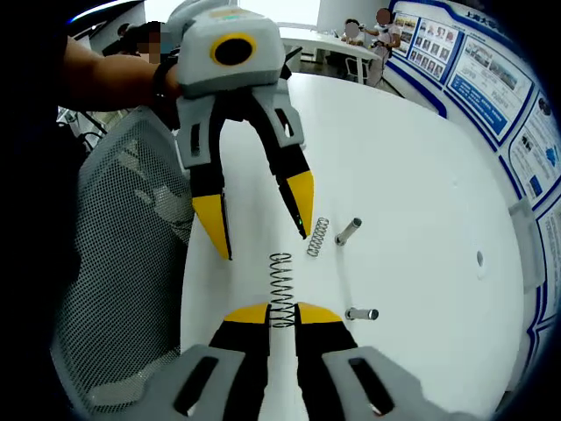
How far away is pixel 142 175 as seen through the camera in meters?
0.19

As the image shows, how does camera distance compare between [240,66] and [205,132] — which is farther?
[205,132]

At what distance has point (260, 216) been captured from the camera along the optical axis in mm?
253

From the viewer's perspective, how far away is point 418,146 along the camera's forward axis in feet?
1.24

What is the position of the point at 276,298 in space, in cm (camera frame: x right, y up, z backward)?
(-0.9, -9.7, -20.5)

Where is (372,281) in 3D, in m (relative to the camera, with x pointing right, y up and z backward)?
(0.120, -0.086, -0.219)

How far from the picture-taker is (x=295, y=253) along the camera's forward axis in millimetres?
232

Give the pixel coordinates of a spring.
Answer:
(280, 286)

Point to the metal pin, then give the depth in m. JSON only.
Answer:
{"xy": [361, 312], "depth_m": 0.165}

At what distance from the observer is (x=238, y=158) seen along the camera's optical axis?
0.990ft

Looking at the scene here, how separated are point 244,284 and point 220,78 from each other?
21.0 cm

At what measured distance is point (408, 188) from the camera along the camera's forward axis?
0.30 m

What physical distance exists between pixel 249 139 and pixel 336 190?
18.8 cm

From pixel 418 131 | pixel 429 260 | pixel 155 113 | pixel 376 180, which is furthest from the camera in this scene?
pixel 418 131

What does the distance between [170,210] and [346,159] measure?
0.31m

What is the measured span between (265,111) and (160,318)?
272 millimetres

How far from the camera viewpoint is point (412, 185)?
30.4cm

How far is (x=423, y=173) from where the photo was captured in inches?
12.93

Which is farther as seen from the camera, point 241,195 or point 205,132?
point 241,195
